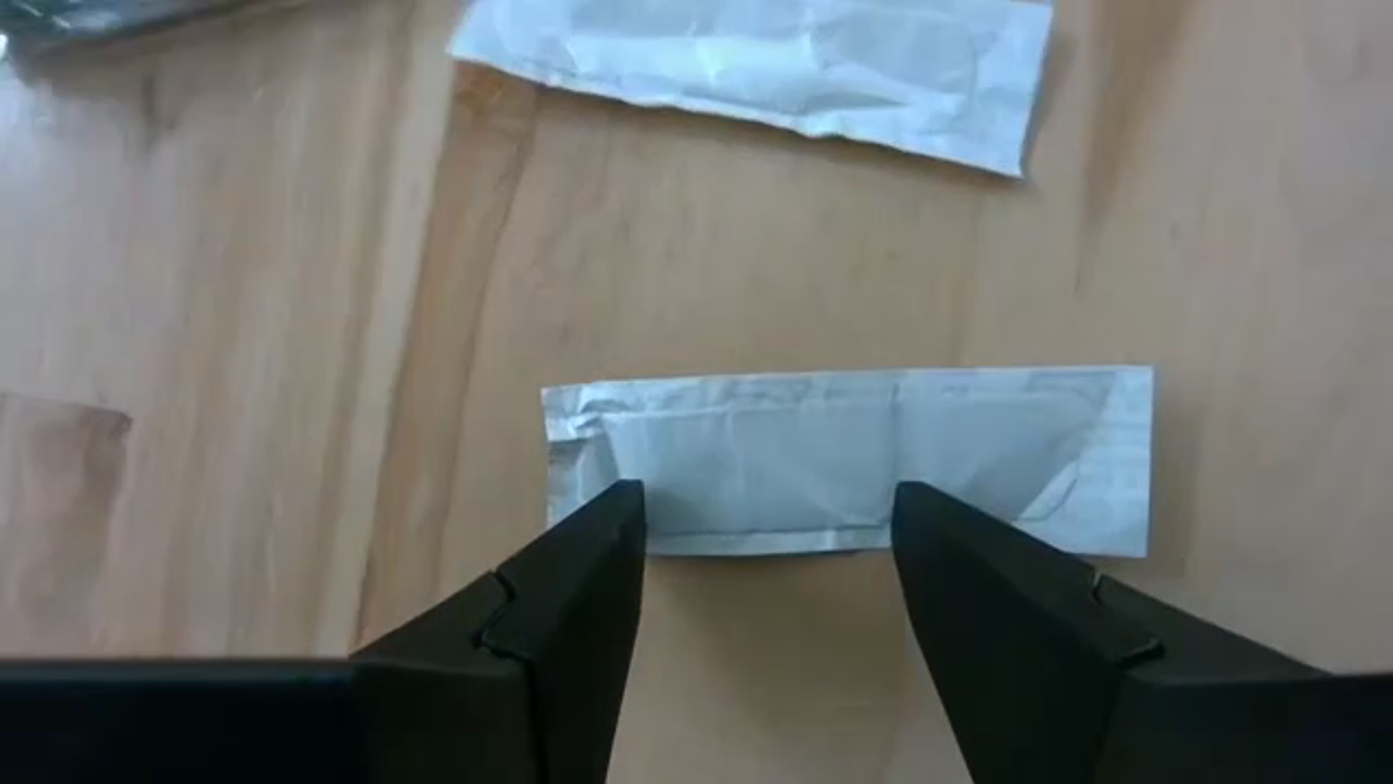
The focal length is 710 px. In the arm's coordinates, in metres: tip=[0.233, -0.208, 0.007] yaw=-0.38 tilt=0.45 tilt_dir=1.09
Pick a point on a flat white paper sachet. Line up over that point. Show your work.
Flat white paper sachet: at (860, 456)
Spot straight below the gripper: (766, 521)
Error right in the image: about 0.014 m
Error up in the image: about 0.010 m
Image right, in the arm's axes = (cos(yaw), sin(yaw)) = (cos(-0.38), sin(-0.38)) = (0.929, -0.371)
Image up, in the arm's axes = (-sin(yaw), cos(yaw)) = (0.371, 0.929)
Move = error right * image right + error up * image up = 0.014 * (0.929, -0.371) + 0.010 * (0.371, 0.929) = (0.017, 0.004) m
New position = tip + move = (0.233, -0.208) + (0.017, 0.004) = (0.250, -0.204) m
Length of the move = sqrt(0.017^2 + 0.004^2) = 0.017 m
Lined up to begin with (within 0.02 m)? 0.017 < 0.02, so yes
